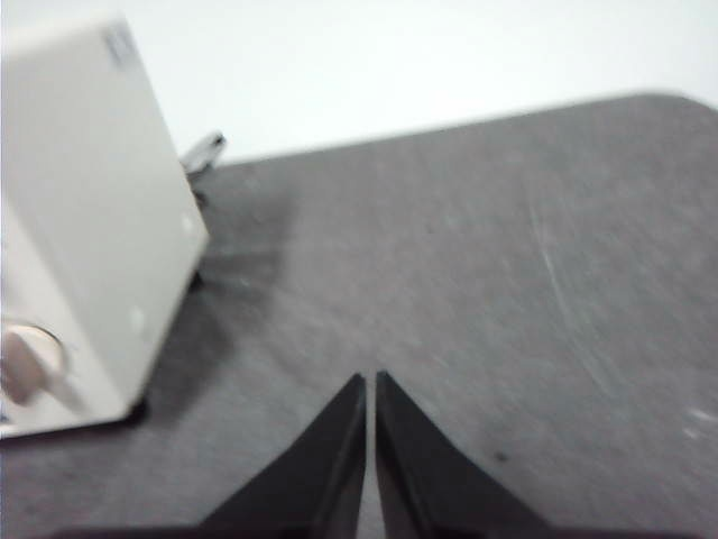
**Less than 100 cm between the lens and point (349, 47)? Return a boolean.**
True

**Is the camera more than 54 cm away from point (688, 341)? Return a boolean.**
False

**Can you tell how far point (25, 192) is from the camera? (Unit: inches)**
8.4 in.

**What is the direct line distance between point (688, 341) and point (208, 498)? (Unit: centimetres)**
27.6 cm.

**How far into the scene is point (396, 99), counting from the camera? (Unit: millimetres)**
671 mm.

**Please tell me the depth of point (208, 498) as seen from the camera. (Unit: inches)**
9.9 in.

